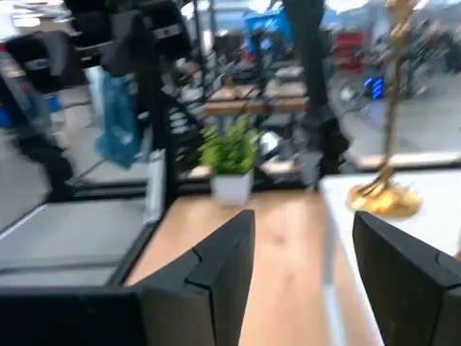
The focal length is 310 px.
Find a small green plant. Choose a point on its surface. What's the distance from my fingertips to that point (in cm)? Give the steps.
Where the fingertips would meet: pixel (308, 224), depth ≈ 10.9 cm
Small green plant: pixel (227, 150), depth ≈ 59.1 cm
Ahead = object depth - fingertip depth = 59.1 - 10.9 = 48.2 cm
Right of the fingertips ≈ -10.7 cm
Down from the fingertips ≈ -5.8 cm
Distance = √(ahead² + right² + down²) = √(48.2² + (-10.7)² + (-5.8)²) = 49.7 cm
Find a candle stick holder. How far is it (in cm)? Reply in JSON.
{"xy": [387, 200], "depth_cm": 27.9}
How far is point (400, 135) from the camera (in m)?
3.855
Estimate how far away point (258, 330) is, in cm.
34.9
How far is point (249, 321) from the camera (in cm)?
36.1
